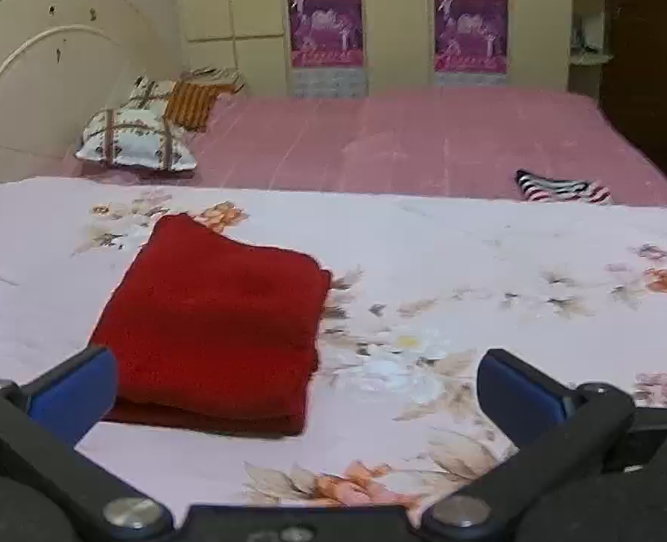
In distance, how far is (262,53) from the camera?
2.786 metres

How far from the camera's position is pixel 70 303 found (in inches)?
23.95

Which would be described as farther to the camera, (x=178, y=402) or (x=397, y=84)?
(x=397, y=84)

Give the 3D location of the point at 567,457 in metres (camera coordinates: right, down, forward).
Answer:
(0.034, 0.027, 0.072)

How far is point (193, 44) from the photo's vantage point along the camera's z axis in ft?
9.165

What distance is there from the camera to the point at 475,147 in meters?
1.613

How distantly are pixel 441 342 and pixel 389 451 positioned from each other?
0.496ft

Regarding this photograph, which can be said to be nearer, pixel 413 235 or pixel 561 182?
pixel 413 235

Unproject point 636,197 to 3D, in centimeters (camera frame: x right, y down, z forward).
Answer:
(79.3, -17.5, 128.7)

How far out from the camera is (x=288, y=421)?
45.2 cm

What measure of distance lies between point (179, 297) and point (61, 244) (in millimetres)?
315

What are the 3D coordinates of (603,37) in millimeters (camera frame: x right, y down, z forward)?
(1657, -1371, 2863)

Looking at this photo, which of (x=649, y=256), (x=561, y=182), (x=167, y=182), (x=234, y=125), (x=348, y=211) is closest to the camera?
(x=649, y=256)

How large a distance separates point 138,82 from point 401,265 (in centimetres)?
199.2

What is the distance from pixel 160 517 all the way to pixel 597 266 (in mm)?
687

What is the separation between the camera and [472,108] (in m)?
1.971

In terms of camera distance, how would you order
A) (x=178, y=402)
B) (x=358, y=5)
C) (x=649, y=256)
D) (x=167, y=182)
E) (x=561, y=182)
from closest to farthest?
1. (x=178, y=402)
2. (x=649, y=256)
3. (x=561, y=182)
4. (x=167, y=182)
5. (x=358, y=5)

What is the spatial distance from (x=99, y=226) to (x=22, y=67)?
1119 mm

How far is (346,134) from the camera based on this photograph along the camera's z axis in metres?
1.944

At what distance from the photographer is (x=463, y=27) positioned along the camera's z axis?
2.591 metres

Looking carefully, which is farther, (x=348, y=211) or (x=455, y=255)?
(x=348, y=211)

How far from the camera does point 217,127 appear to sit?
2.108m

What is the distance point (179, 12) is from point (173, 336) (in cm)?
270.0
